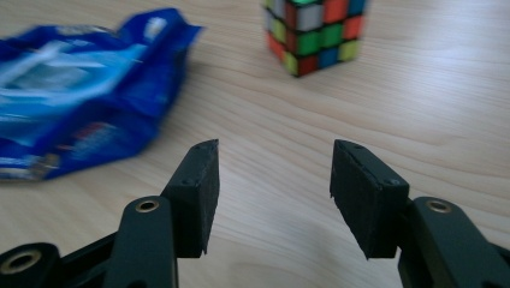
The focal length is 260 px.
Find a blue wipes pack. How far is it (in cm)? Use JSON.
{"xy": [93, 77], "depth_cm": 17.9}
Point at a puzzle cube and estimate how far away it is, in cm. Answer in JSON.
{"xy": [312, 27], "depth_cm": 17.5}
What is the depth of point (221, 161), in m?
0.164
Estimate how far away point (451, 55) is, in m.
0.200
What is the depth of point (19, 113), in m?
0.160
